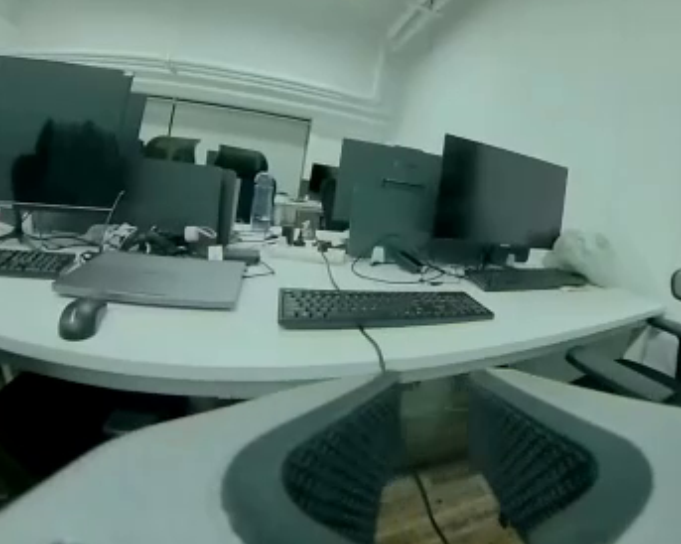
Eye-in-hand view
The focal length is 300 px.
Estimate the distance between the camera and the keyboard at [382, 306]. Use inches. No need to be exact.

23

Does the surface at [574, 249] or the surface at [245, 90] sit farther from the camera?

surface at [245, 90]

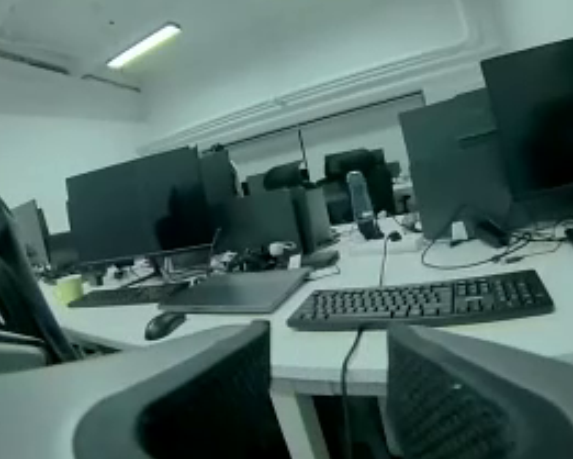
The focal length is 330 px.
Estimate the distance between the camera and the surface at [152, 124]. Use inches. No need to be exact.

186

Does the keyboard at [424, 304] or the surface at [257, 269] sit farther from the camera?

surface at [257, 269]

